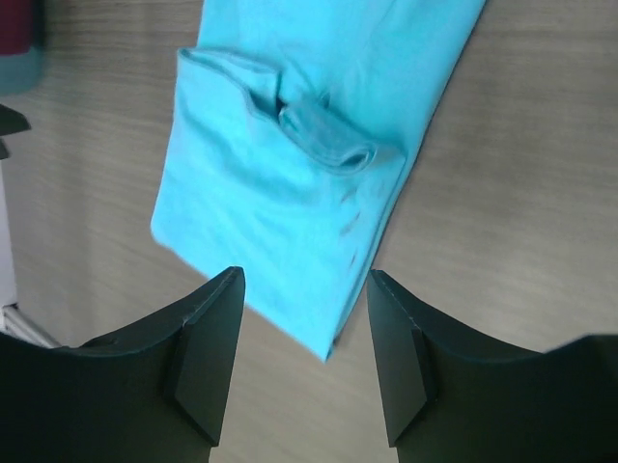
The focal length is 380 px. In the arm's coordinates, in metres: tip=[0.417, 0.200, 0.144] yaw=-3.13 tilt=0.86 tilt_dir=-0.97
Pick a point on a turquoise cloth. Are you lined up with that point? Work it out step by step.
Turquoise cloth: at (307, 98)
Where the gripper would land, going straight down: (406, 228)
Error right in the picture ≈ -0.066 m
Error up in the picture ≈ 0.085 m
Picture right, in the arm's axes = (cos(yaw), sin(yaw)) = (cos(-3.13), sin(-3.13)) = (-1.000, -0.012)
Picture up, in the arm's axes = (-sin(yaw), cos(yaw)) = (0.012, -1.000)
Move = error right × picture right + error up × picture up = -0.066 × (-1.000, -0.012) + 0.085 × (0.012, -1.000) = (0.067, -0.084) m
Goal = tip + move = (0.417, 0.200) + (0.067, -0.084) = (0.484, 0.116) m
Length of the move = √(0.067² + (-0.084)²) = 0.107 m
Lined up (within 0.02 m)? 0.107 ≥ 0.02, so no
